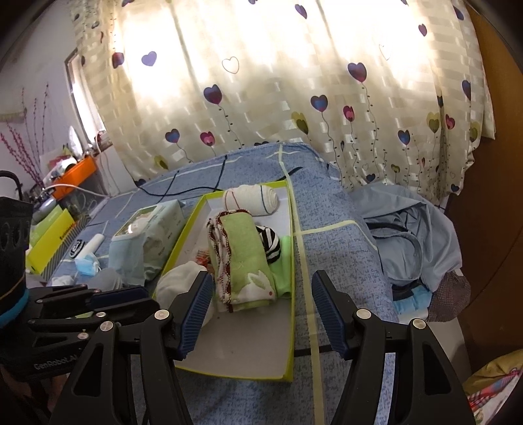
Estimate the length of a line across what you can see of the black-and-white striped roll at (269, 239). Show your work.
True size ≈ 4.2 cm
Endpoints: (265, 226), (276, 260)
Apparent size = sqrt((276 - 265)^2 + (260 - 226)^2) = 36 px
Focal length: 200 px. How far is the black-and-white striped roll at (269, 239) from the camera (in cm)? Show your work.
Depth = focal length * true size / apparent size = 200 * 4.2 / 36 = 23.3 cm
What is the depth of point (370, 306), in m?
0.161
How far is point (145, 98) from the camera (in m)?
0.450
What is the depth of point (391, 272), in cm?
44.5
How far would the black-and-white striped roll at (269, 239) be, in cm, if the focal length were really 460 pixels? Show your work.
Depth = focal length * true size / apparent size = 460 * 4.2 / 36 = 53.7 cm
